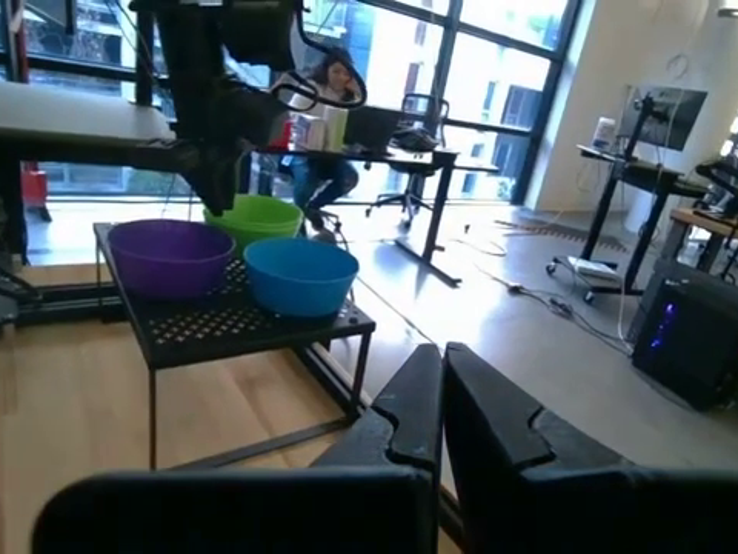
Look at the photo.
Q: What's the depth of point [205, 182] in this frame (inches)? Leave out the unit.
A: 20.3
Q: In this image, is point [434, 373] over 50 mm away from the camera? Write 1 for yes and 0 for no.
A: 1
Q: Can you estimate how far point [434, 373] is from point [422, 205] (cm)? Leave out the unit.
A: 392.4
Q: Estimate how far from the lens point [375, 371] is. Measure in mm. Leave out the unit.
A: 2140
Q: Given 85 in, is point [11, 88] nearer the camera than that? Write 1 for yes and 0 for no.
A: 1
